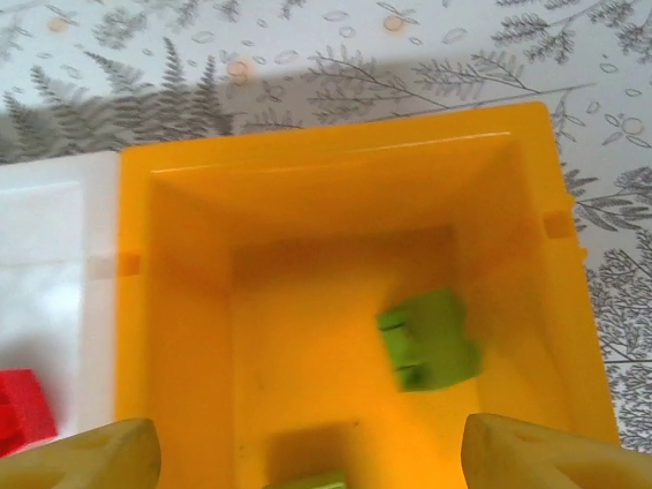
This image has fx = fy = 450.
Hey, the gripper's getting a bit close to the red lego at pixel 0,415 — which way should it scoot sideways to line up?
Left.
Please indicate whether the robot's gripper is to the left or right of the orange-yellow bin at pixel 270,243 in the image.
Right.
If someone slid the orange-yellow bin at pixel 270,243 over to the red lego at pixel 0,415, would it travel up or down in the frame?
Down.
